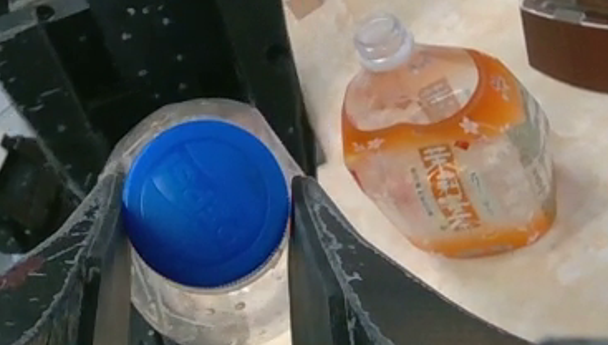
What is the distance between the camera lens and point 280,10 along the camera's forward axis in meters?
0.228

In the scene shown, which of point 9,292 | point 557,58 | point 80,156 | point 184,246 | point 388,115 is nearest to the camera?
point 9,292

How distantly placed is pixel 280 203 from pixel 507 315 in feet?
1.262

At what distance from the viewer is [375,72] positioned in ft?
1.352

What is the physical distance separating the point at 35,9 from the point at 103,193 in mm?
106

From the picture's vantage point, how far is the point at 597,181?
0.497 metres

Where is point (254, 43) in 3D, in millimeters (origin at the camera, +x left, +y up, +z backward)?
(16, 42, -229)

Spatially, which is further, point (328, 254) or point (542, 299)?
point (542, 299)

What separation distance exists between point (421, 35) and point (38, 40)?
0.477m

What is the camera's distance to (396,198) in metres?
0.455

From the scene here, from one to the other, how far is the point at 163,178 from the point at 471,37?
1.723 feet

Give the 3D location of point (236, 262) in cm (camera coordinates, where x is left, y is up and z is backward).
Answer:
(1.2, -1.6, -12.7)

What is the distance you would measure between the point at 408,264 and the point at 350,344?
0.455 m

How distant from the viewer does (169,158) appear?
4.99 inches

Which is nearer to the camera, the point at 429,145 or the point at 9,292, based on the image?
the point at 9,292

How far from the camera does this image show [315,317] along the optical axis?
111mm

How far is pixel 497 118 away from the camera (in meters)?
0.402

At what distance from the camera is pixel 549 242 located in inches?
19.38

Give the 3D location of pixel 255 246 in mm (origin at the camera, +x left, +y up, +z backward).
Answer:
(9, -13, -128)

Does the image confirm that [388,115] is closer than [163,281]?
No

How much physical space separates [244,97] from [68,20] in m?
0.063

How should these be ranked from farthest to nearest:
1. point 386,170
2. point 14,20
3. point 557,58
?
point 557,58 > point 386,170 > point 14,20

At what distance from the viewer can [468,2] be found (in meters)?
0.633
